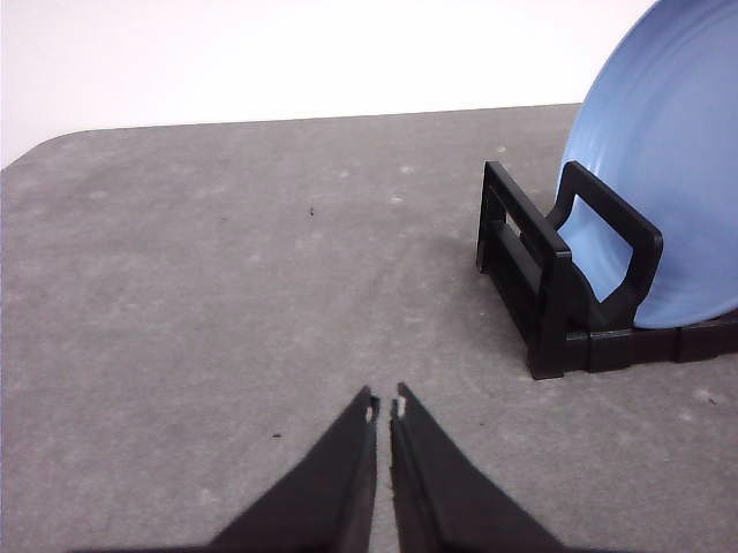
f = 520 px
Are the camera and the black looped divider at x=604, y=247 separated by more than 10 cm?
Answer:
yes
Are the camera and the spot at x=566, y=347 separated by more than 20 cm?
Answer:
yes
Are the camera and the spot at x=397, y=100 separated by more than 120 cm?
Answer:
no
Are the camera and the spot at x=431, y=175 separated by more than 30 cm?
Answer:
yes
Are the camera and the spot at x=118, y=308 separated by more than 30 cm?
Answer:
yes
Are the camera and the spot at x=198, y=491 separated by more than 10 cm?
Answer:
yes
